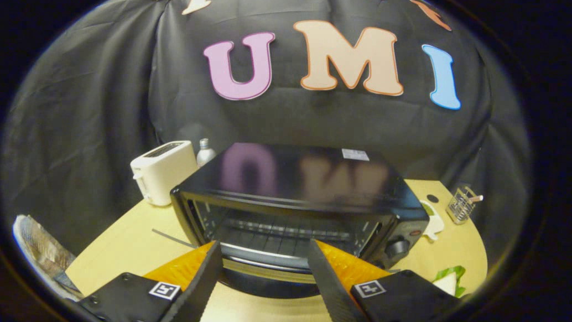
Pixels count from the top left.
[request] is point 169,190 further away than 27 inches from cam
Reply YES or NO.
[reply] NO
[request] what depth is point 393,150 at
[reply] Point 393,150 sits about 23.1 inches away.
[request] What's the distance from my viewpoint to point 190,129?
[reply] Close to 28.7 inches.
[request] Is point 269,243 farther from the camera than point 206,224? Reply YES or NO.
[reply] YES
